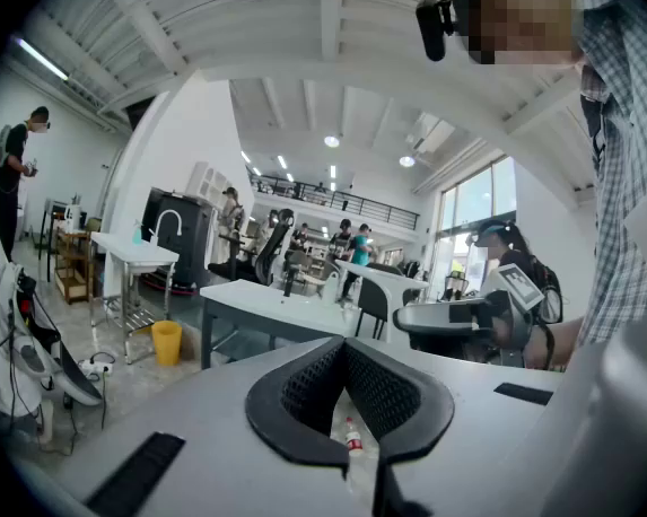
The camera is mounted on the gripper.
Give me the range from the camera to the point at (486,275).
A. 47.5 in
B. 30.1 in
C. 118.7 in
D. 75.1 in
C. 118.7 in
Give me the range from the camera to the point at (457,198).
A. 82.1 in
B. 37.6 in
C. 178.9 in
C. 178.9 in
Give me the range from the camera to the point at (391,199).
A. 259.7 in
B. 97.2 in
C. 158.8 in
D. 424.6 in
A. 259.7 in
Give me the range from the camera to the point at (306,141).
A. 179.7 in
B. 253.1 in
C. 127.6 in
B. 253.1 in
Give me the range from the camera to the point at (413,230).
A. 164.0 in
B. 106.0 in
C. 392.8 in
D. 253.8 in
D. 253.8 in
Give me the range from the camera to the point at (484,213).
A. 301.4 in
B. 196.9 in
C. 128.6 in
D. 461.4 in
C. 128.6 in
